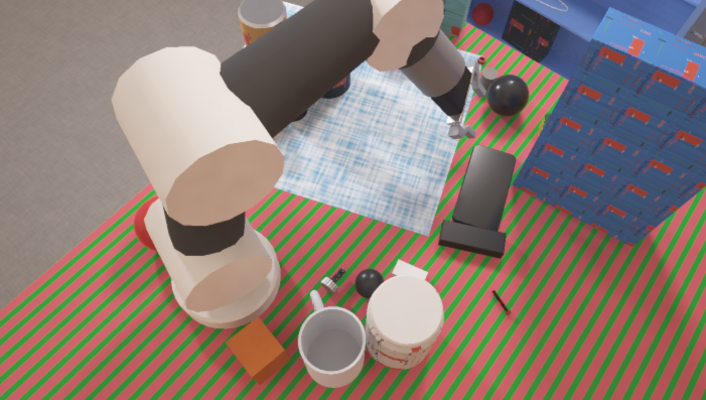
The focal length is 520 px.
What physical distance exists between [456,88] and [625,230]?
0.317 meters

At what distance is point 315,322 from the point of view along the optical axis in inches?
24.42

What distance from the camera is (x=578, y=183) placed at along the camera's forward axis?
27.50 inches

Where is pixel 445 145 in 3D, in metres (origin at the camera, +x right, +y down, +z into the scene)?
(0.148, -0.087, 0.820)

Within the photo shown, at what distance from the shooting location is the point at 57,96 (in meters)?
1.835

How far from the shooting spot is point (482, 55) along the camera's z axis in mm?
913

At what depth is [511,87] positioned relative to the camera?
79.5cm

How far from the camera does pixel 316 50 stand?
19.33 inches

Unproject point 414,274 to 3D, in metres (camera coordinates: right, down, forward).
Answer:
(0.085, 0.103, 0.704)

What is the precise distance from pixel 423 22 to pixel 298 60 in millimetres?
175

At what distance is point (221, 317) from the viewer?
0.653 m

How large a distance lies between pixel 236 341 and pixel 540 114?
59.6cm

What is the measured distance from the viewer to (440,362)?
0.659 metres

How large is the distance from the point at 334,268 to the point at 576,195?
358 mm

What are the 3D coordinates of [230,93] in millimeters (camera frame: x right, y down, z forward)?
(-102, -88, 437)

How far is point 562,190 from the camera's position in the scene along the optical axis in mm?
729

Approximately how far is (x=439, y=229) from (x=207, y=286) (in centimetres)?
34.4
